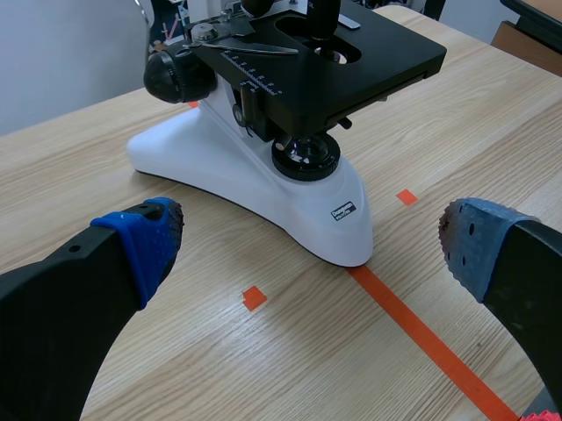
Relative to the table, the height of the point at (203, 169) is 2 inches.
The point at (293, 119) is 7 inches above the table.
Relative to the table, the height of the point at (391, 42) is 8 inches.
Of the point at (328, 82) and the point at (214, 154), the point at (328, 82) is higher.
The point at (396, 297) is 0 inches above the table.
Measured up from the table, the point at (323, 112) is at 7 inches.
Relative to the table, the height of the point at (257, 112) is 7 inches.
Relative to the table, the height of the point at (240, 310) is 0 inches.
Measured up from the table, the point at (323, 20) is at 8 inches.
